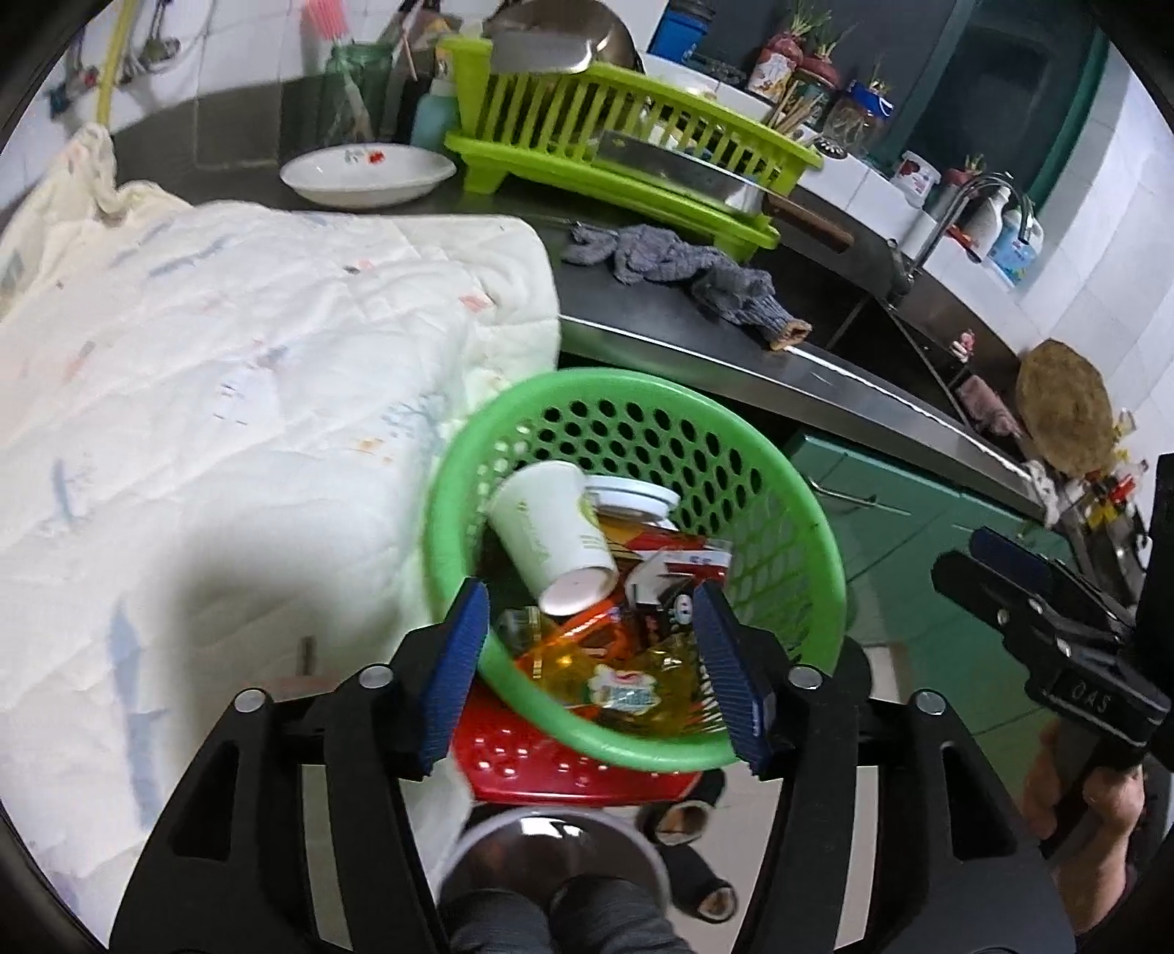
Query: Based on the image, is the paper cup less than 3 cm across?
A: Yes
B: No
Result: B
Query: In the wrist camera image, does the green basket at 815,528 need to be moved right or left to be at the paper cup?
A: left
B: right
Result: A
